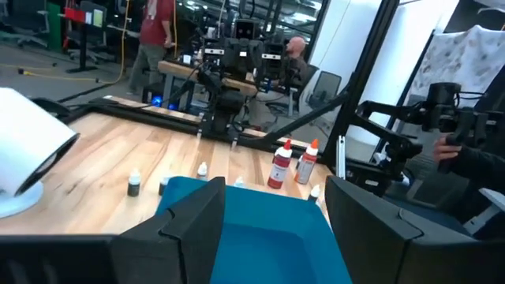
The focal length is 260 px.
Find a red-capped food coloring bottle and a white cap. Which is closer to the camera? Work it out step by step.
Red-capped food coloring bottle: pixel (282, 153), depth ≈ 57.9 cm
White cap: pixel (134, 180), depth ≈ 43.3 cm
Depths: 43.3 < 57.9
Closer to the camera: white cap
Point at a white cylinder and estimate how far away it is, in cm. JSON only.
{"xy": [37, 139], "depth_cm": 31.2}
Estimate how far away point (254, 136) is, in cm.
85.2
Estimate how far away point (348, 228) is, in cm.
8.5
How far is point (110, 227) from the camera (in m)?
0.369
